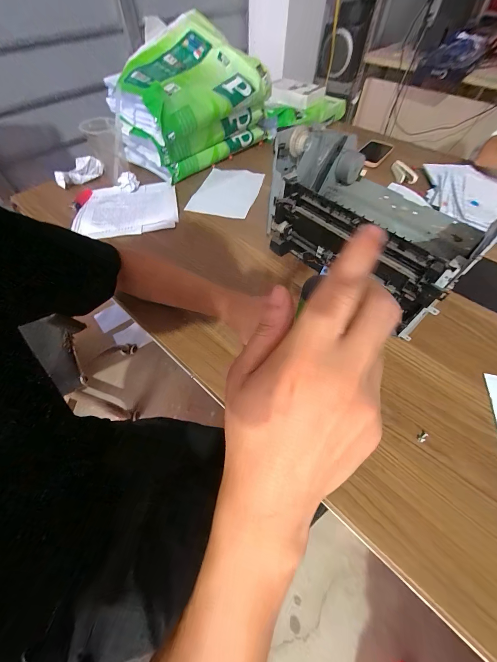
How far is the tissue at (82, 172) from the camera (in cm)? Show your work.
Endpoints: (56, 182), (101, 161)
True size ≈ 12.6 cm
Size in the image = sqrt((101 - 56)^2 + (182 - 161)^2) = 50 px
Focal length ≈ 250 px
Distance from the camera = focal length * true size / size in the image = 250 * 12.6 / 50 = 63.0 cm
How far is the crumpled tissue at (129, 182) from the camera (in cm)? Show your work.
Endpoints: (116, 182), (139, 182)
True size ≈ 5.6 cm
Size in the image = 139 - 116 = 23 px
Distance from the camera = focal length * true size / size in the image = 250 * 5.6 / 23 = 60.9 cm
